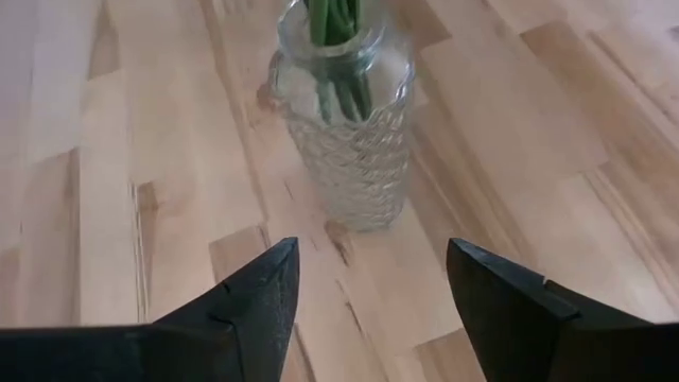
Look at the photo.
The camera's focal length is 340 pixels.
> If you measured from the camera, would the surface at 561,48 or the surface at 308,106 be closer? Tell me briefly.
the surface at 308,106
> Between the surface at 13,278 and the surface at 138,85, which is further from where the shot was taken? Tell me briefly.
The farther one is the surface at 138,85.
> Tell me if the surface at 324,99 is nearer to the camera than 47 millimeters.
No.
